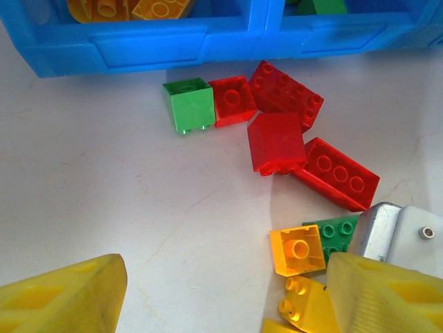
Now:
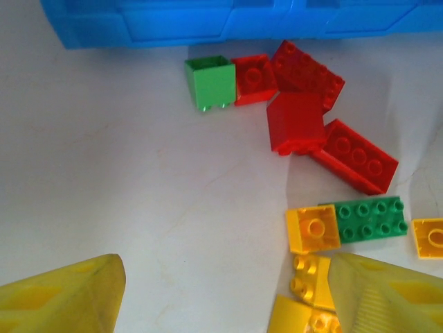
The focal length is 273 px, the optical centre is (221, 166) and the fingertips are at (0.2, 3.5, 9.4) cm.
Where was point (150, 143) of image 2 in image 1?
[129, 168]
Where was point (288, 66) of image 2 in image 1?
[266, 87]
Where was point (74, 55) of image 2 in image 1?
[49, 84]
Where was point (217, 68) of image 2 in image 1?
[195, 91]
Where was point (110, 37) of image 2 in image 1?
[84, 64]
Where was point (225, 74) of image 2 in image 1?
[203, 96]
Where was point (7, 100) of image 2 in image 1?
out of view
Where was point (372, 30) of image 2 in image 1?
[347, 49]
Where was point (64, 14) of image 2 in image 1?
[34, 45]
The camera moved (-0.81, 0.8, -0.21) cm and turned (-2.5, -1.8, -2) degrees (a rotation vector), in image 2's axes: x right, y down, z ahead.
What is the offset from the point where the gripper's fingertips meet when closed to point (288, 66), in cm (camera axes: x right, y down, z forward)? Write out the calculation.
Same point in image 1: (266, 87)
Lens distortion: small
Without the rotation = (266, 87) rotated by (2.5, 1.8, 2) degrees = (279, 75)
Parallax in x = 279 - 288 = -9 px, too small to triangulate
Depth ≈ 22.0 cm
Right of the camera = (x - centre x) * depth / focal length = (288 - 221) * 22.0 / 273 = 5.4 cm
Down from the camera = (y - centre y) * depth / focal length = (66 - 166) * 22.0 / 273 = -8.1 cm
Offset = (right, down, depth) - fingertips = (5.4, -8.1, 22.0) - (0.2, 3.5, 9.4) = (5.2, -11.6, 12.6) cm
Between the fingers? no
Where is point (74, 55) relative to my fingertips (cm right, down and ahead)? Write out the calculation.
Same point in image 1: (49, 84)
Lens distortion: small
Without the rotation = (49, 84) rotated by (2.5, 1.8, 2) degrees = (62, 67)
Parallax in x = 62 - 74 = -12 px
Pixels from centre = 62 - 221 = -159 px
Depth = (focal length * move right - pixels from centre * move ahead) / parallax = (273 * (-0.81) - (-159) * (-0.21)) / (-12) = (-221.13 - 33.39) / (-12) = -254.52 / (-12) = 21.2 cm
Right of the camera ≈ -11.6 cm
Down from the camera ≈ -8.7 cm
Offset = (right, down, depth) - fingertips = (-11.6, -8.7, 21.2) - (0.2, 3.5, 9.4) = (-11.8, -12.2, 11.8) cm
Between the fingers? no
